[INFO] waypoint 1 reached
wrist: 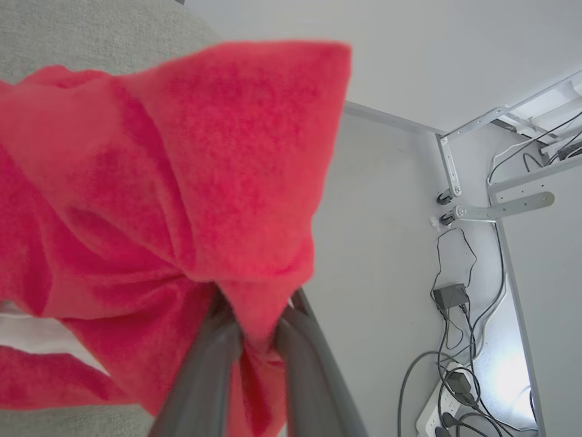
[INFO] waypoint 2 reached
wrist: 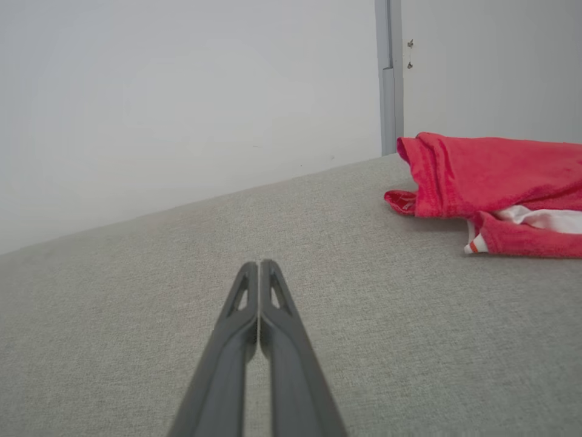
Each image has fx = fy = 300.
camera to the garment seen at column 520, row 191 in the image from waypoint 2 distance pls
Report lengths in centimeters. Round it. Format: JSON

{"answer_cm": 26}

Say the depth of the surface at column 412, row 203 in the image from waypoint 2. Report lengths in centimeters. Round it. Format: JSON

{"answer_cm": 31}

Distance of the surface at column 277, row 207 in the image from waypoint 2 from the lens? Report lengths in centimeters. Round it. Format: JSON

{"answer_cm": 37}

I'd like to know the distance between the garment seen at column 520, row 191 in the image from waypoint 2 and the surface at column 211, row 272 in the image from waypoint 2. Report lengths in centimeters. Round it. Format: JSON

{"answer_cm": 27}

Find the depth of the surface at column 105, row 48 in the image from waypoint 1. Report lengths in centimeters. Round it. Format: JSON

{"answer_cm": 24}

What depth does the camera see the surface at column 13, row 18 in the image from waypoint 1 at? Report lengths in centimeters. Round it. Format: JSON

{"answer_cm": 20}

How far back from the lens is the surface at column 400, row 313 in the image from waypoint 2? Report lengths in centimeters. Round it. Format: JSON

{"answer_cm": 22}

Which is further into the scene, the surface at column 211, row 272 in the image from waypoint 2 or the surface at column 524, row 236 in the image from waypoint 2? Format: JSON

{"answer": "surface at column 211, row 272 in the image from waypoint 2"}

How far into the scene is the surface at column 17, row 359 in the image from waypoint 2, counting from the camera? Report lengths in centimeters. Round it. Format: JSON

{"answer_cm": 23}

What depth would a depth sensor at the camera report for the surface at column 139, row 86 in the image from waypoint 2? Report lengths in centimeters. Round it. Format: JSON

{"answer_cm": 52}

